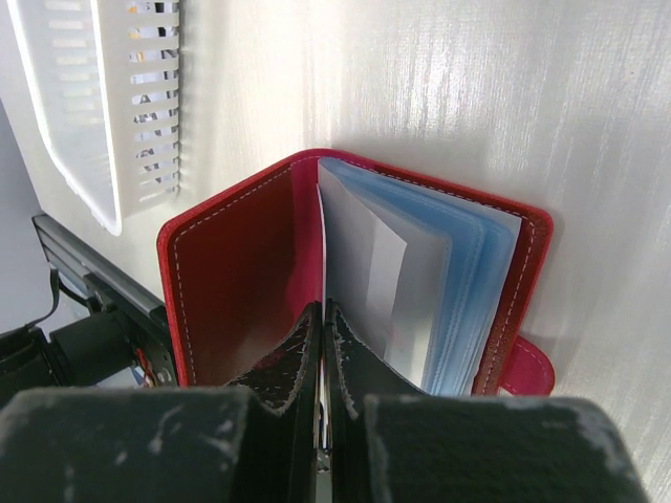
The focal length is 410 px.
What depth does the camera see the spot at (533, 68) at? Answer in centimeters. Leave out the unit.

9.8

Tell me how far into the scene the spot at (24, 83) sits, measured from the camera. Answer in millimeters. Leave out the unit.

388

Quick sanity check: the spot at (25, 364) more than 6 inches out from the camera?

Yes

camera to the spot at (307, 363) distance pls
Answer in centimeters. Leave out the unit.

8.9

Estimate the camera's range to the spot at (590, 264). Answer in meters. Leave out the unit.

0.105

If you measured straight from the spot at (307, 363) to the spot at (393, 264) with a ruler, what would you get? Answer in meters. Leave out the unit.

0.044

